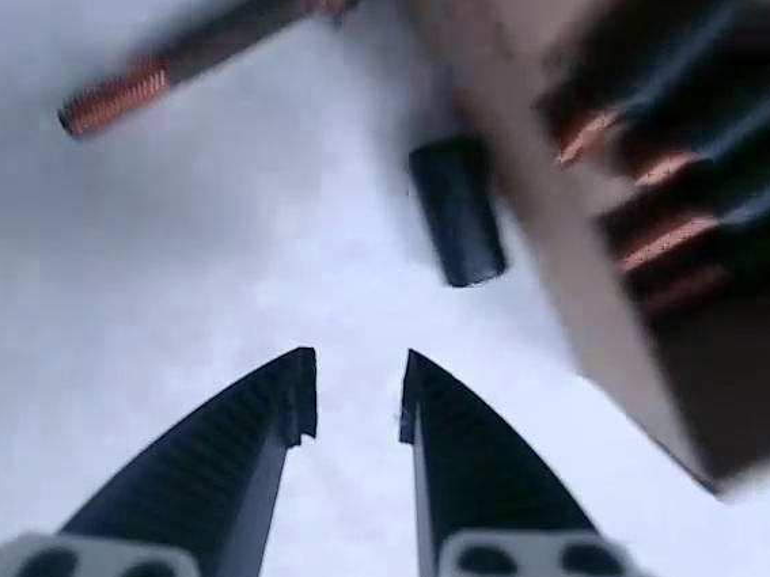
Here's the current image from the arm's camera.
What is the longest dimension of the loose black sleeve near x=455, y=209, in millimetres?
Tip to tip, the loose black sleeve near x=455, y=209 measures about 36 millimetres.
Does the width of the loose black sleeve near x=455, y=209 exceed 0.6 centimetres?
Yes.
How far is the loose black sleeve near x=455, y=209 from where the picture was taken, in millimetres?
Looking through the camera, the loose black sleeve near x=455, y=209 is about 144 millimetres away.
